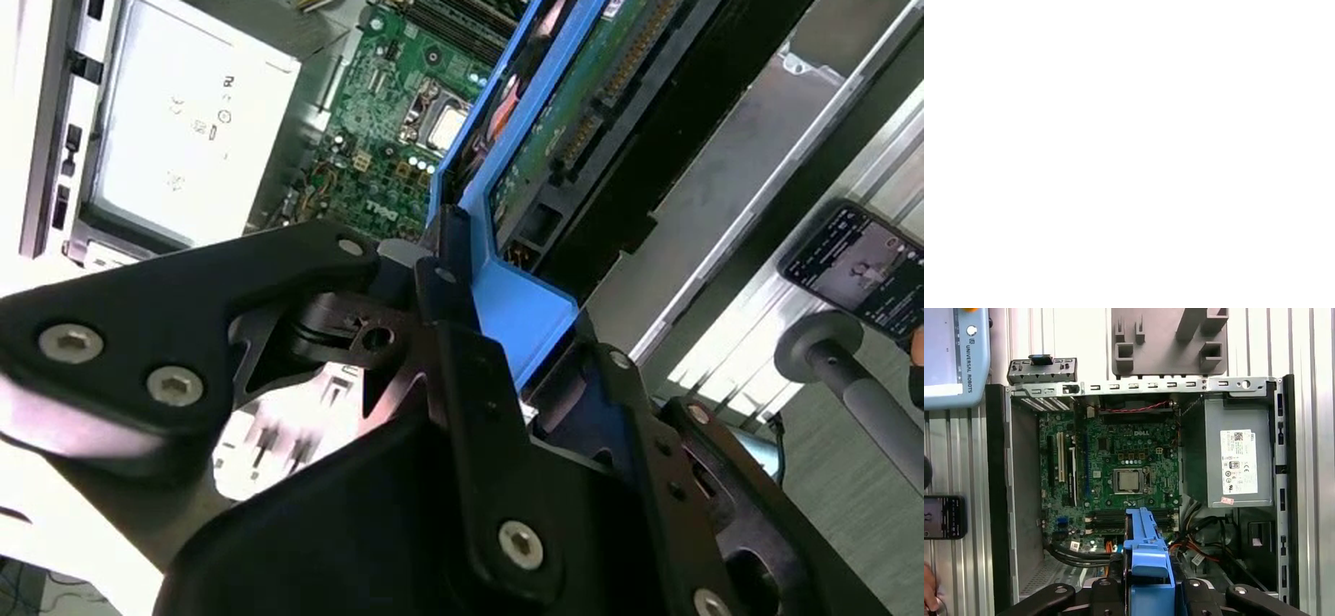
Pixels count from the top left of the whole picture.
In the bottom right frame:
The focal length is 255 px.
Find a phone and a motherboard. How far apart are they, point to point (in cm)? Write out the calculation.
Phone: pixel (943, 516), depth ≈ 45.3 cm
Motherboard: pixel (1123, 475), depth ≈ 44.0 cm
Gap in the image plane ≈ 33.4 cm
Depth gap = 45.3 − 44.0 = 1.3 cm
Total distance = √(gap in the image plane² + depth gap²) = √(33.4² + 1.3²) = 33.4 cm
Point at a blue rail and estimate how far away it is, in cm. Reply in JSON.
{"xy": [1146, 546], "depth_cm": 14.0}
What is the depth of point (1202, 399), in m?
0.313
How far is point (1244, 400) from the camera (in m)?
0.298
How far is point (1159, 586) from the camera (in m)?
0.119
